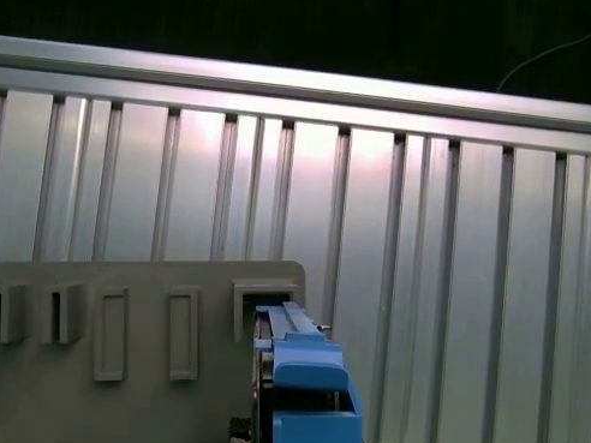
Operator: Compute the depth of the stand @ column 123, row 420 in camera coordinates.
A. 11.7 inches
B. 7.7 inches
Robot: A
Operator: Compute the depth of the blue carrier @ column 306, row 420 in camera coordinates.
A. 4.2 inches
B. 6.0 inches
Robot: A
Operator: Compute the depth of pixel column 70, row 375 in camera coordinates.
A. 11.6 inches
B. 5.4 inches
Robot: A
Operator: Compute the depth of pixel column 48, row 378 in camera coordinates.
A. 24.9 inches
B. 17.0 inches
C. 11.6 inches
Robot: C
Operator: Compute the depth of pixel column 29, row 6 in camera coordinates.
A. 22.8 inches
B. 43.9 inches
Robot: B
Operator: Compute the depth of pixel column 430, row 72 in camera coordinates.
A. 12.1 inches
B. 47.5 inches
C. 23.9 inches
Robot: B
